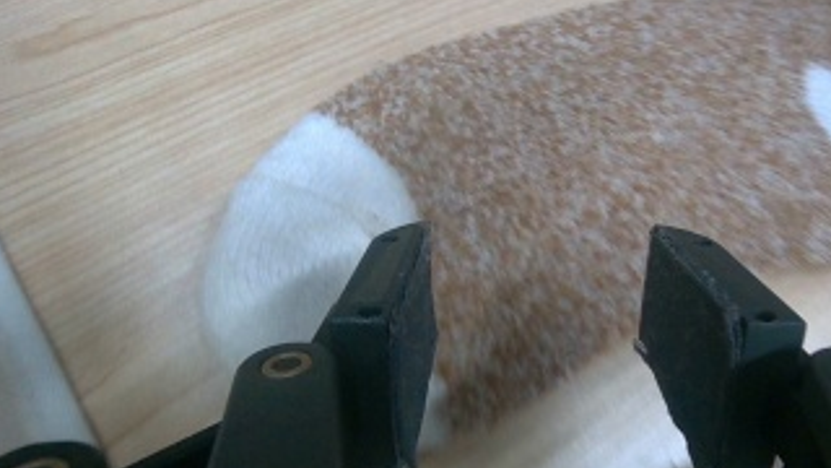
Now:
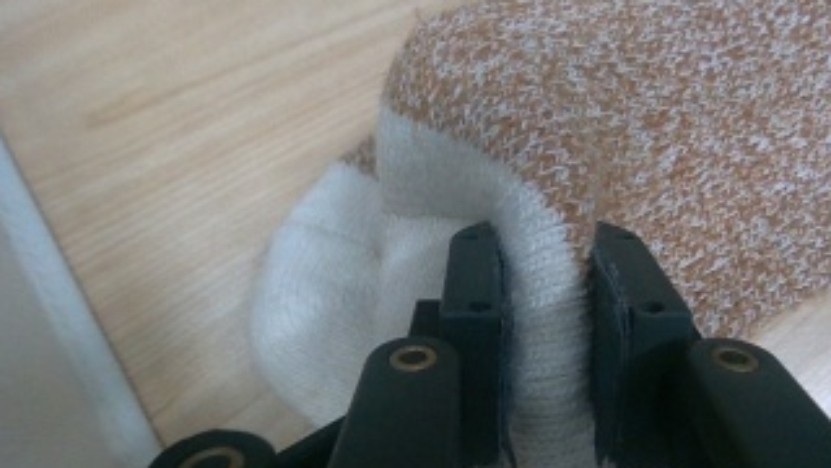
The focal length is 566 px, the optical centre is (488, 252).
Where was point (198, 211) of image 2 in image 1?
[147, 161]
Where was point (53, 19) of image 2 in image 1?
out of view
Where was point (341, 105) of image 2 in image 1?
[317, 50]
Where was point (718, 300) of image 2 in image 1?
hidden
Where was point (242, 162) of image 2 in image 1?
[201, 108]
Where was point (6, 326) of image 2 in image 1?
out of view
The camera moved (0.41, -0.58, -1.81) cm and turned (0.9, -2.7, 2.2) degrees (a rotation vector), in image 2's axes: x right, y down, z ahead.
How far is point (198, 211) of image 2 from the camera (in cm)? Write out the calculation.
In image 1: (147, 161)
Lens distortion: small
Corrected for the turn = (147, 161) rotated by (-0.9, 2.7, -2.2) degrees = (180, 185)
Shift in y = 185 - 211 = -26 px
Pixels from centre = 185 - 252 = -67 px
Depth = (focal length * move down - pixels from centre * move ahead) / shift = (566 * (-0.58) - (-67) * (-1.81)) / (-26) = (-328.28 - 121.27) / (-26) = -449.55 / (-26) = 17.3 cm
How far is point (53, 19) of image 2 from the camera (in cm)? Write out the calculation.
In image 1: out of view, so can't triangulate
Estimated depth: about 18.8 cm
